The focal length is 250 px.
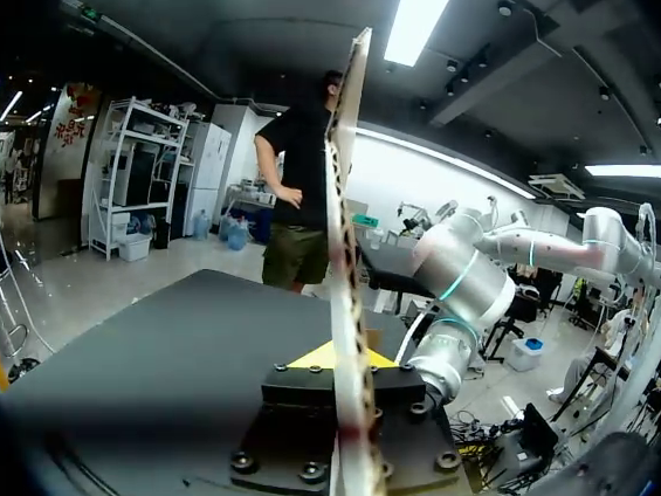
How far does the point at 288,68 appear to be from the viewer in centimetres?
353.2

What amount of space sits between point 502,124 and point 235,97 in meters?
5.313

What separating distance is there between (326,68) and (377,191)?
8.590ft

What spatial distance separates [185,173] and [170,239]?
3.469 ft

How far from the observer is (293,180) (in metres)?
1.188

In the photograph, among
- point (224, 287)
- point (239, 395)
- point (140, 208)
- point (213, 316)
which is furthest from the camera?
point (140, 208)

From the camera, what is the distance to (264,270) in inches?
48.67

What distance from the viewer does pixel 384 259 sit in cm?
165.1

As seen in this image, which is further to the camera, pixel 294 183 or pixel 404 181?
pixel 404 181

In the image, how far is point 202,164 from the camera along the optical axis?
137.87 inches

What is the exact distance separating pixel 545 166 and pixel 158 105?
707.3 centimetres

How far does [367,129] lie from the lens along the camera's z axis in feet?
14.869

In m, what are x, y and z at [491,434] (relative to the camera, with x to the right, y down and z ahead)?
(0.925, 1.096, 0.893)

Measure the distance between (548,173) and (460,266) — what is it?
18.958ft

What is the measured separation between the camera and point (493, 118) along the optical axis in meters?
3.315

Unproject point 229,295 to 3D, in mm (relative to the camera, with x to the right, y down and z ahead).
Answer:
(-277, 128, 631)

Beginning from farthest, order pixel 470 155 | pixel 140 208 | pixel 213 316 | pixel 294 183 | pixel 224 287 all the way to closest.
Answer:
pixel 470 155 > pixel 140 208 > pixel 294 183 > pixel 224 287 > pixel 213 316

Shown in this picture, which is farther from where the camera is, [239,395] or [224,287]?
[224,287]

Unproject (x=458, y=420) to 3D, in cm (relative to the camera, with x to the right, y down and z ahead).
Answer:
(78.5, 108.8, 111.6)

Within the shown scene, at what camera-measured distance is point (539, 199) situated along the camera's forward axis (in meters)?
4.507

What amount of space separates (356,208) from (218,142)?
2967 mm

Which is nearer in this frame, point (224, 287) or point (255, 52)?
point (224, 287)

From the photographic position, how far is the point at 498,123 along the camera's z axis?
3.366 metres
